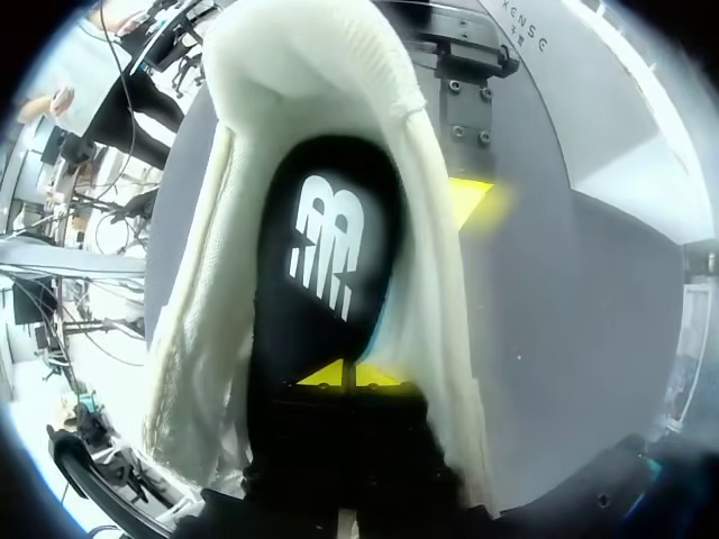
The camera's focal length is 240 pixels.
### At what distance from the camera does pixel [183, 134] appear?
Pixel [183, 134] sits about 17.5 centimeters away.

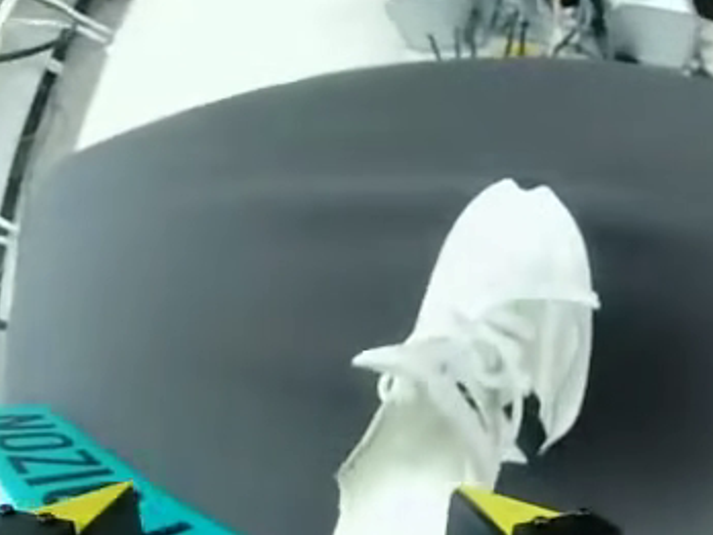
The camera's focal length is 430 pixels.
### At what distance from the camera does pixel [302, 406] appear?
Pixel [302, 406] sits about 31.2 centimeters away.

